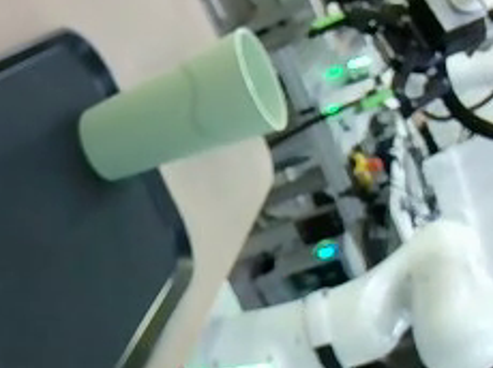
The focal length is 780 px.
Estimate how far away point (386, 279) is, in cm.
100.5
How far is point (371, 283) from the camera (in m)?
1.009
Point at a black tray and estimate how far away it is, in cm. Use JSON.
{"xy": [56, 268], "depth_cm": 56.4}
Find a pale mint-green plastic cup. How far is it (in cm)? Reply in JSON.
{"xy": [221, 97], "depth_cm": 59.3}
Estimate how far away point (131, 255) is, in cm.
67.1
